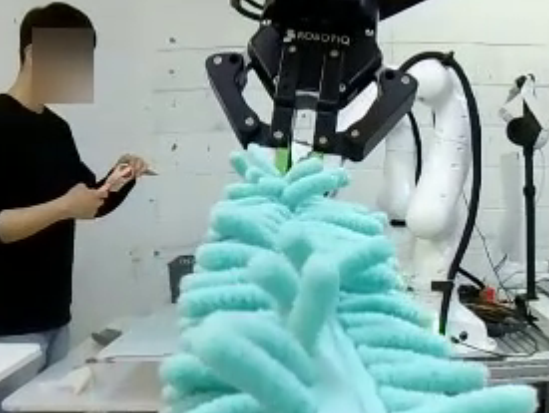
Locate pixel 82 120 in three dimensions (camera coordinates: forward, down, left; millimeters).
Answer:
(3237, -409, 880)

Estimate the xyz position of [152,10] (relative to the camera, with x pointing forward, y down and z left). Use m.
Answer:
(3.211, -0.906, 0.558)

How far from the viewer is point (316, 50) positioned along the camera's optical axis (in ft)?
1.325

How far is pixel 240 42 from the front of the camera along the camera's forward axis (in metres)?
3.212

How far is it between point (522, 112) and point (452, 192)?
0.637 m

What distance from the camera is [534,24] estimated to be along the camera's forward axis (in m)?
3.165

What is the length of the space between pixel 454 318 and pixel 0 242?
118.2 cm

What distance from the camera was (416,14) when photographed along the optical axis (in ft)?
10.440

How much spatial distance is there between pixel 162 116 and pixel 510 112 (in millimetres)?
1695

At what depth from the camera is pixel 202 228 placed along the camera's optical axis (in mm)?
3248

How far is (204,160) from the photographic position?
323.3cm

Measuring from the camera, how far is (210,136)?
3228 mm

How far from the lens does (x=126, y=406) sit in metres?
1.589

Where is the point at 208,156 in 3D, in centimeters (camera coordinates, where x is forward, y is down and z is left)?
(323.2, -22.8, 29.6)

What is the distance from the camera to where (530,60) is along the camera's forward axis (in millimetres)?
3166
